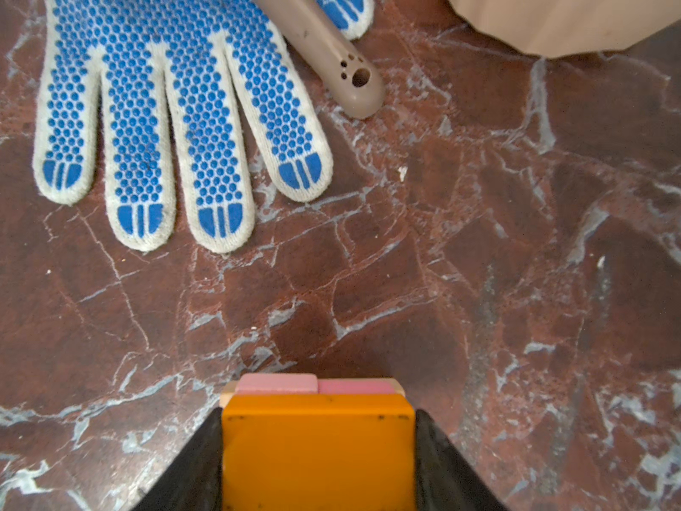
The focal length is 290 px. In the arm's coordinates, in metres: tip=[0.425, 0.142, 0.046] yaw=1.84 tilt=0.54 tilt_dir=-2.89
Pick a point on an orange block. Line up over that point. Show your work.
Orange block: at (315, 451)
Spot straight below the gripper: (311, 422)
Error right in the image ≈ 0.002 m
Error up in the image ≈ -0.005 m
Image right, in the arm's axes = (cos(yaw), sin(yaw)) = (cos(1.84), sin(1.84)) = (-0.266, 0.964)
Image up, in the arm's axes = (-sin(yaw), cos(yaw)) = (-0.964, -0.266)
Move = error right · image right + error up · image up = 0.002 · (-0.266, 0.964) + (-0.005) · (-0.964, -0.266) = (0.004, 0.003) m
Goal = tip + move = (0.425, 0.142) + (0.004, 0.003) = (0.429, 0.145) m
Distance to move = √(0.004² + 0.003²) = 0.005 m
Lined up to begin with (within 0.02 m)? 0.005 < 0.02, so yes
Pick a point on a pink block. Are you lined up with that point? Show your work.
Pink block: at (256, 384)
Spot straight below the gripper: (311, 422)
Error right in the image ≈ -0.019 m
Error up in the image ≈ 0.008 m
Image right, in the arm's axes = (cos(yaw), sin(yaw)) = (cos(1.84), sin(1.84)) = (-0.266, 0.964)
Image up, in the arm's axes = (-sin(yaw), cos(yaw)) = (-0.964, -0.266)
Move = error right · image right + error up · image up = -0.019 · (-0.266, 0.964) + 0.008 · (-0.964, -0.266) = (-0.003, -0.020) m
Goal = tip + move = (0.425, 0.142) + (-0.003, -0.020) = (0.422, 0.122) m
Distance to move = √((-0.003)² + (-0.020)²) = 0.02022 m
Lined up (within 0.02 m)? 0.02022 ≥ 0.02, so no
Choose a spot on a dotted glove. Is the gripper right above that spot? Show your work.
Dotted glove: at (165, 55)
Spot straight below the gripper: (311, 422)
Error right in the image ≈ -0.064 m
Error up in the image ≈ 0.137 m
Image right, in the arm's axes = (cos(yaw), sin(yaw)) = (cos(1.84), sin(1.84)) = (-0.266, 0.964)
Image up, in the arm's axes = (-sin(yaw), cos(yaw)) = (-0.964, -0.266)
Move = error right · image right + error up · image up = -0.064 · (-0.266, 0.964) + 0.137 · (-0.964, -0.266) = (-0.115, -0.098) m
Goal = tip + move = (0.425, 0.142) + (-0.115, -0.098) = (0.310, 0.044) m
Distance to move = √((-0.115)² + (-0.098)²) = 0.151 m
Lined up (within 0.02 m)? 0.151 ≥ 0.02, so no
